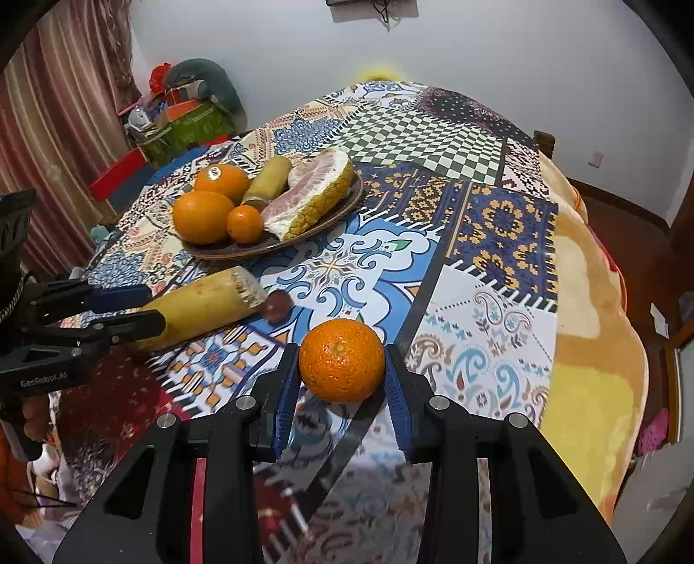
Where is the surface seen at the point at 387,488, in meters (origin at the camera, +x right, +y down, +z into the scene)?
(0.022, 0.093, 0.098)

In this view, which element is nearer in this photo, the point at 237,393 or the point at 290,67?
the point at 237,393

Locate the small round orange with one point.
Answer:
(342, 361)

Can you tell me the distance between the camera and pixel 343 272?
0.607 ft

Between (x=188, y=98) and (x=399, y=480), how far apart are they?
1.878 m

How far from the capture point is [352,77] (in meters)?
1.066

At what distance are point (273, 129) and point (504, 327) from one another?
483 mm

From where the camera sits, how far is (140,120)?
3.817ft

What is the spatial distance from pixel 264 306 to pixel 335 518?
0.433ft

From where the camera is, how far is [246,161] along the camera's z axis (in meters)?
0.364

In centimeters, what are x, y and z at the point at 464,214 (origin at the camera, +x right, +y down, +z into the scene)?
(11.1, -6.5, 21.5)

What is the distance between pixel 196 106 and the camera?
1166 millimetres

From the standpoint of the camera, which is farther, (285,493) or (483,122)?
(483,122)

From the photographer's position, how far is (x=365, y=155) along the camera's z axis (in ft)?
1.082

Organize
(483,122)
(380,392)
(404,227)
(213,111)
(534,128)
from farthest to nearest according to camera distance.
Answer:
(213,111), (534,128), (483,122), (404,227), (380,392)

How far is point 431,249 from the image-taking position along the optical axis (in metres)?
0.186

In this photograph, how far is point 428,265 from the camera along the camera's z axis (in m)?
0.177

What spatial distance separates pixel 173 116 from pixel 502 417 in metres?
1.733
